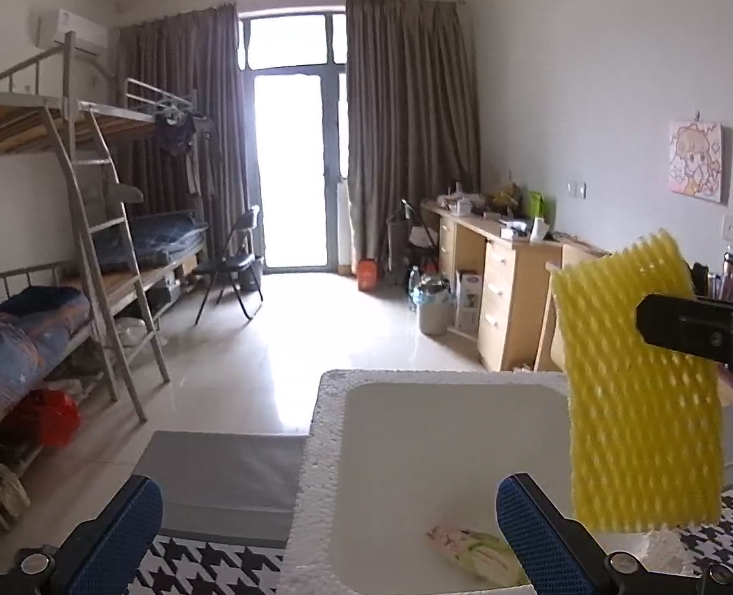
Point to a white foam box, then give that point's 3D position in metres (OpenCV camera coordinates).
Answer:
(326, 559), at (-0.013, 0.092, 0.122)

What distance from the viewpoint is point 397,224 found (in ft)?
10.452

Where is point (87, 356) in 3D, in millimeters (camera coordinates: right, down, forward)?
(-1490, 266, 1790)

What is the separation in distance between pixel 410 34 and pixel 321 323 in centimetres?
273.6

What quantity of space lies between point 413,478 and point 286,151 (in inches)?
144.84

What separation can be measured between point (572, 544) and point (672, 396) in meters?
0.089

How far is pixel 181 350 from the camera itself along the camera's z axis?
2261 mm

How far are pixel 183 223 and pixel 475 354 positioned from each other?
2.529 metres

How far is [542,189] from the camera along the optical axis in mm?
2421

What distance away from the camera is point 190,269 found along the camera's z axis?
3080mm

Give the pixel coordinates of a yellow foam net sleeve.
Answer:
[641,388]

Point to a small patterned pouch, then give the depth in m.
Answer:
(477, 553), 0.232 m

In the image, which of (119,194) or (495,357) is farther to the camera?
(495,357)

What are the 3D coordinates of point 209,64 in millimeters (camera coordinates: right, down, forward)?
(-1323, -2165, 3030)

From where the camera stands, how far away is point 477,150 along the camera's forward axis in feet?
11.402

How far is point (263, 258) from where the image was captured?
3764mm

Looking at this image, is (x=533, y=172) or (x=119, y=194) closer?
(x=119, y=194)

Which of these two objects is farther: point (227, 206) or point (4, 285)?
point (227, 206)

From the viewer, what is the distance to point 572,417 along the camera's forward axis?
0.139 metres

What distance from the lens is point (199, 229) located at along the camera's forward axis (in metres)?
3.148
